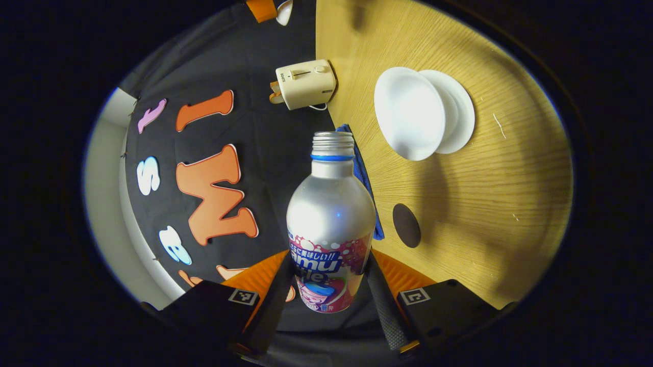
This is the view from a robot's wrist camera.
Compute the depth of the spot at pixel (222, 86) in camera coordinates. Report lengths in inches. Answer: 17.3 inches
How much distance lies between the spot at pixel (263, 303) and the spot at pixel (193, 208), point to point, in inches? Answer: 23.2 inches
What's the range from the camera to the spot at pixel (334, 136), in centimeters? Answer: 9.3 centimeters
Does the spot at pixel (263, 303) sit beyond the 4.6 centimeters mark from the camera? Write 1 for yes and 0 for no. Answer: 1
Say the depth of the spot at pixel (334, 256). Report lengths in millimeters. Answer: 91 millimeters
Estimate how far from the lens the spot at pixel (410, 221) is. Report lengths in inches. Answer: 9.3 inches
